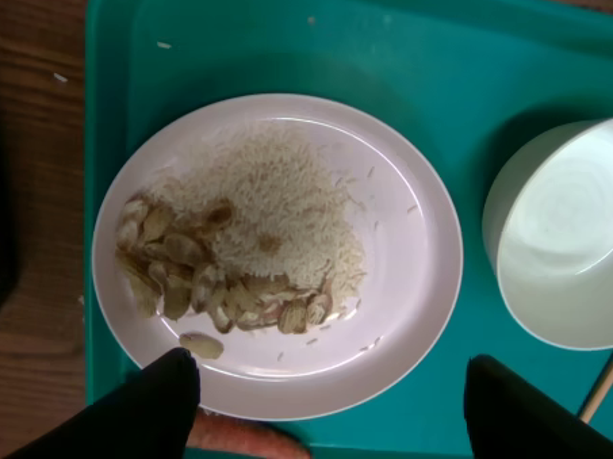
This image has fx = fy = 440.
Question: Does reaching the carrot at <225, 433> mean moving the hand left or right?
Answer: The carrot at <225, 433>? left.

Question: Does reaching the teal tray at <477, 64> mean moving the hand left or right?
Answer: The teal tray at <477, 64>? right.

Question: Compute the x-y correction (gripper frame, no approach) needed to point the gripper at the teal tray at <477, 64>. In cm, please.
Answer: It's 7.1 cm right and 4.5 cm up.

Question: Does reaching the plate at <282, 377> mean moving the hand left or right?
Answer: The plate at <282, 377>? left.

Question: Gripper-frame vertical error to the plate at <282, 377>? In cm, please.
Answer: The gripper's vertical error to the plate at <282, 377>, expressed in its own frame, is 13.4 cm down.

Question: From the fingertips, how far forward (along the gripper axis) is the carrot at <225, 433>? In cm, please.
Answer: About 11.1 cm, forward only.

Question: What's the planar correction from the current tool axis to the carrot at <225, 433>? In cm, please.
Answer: It's 6.5 cm left and 16.5 cm down in the gripper's frame.

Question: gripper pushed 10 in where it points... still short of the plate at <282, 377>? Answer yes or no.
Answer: No.

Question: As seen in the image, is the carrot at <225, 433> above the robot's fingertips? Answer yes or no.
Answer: No.

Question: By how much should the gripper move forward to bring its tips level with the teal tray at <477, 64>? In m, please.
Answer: 0.155 m forward.

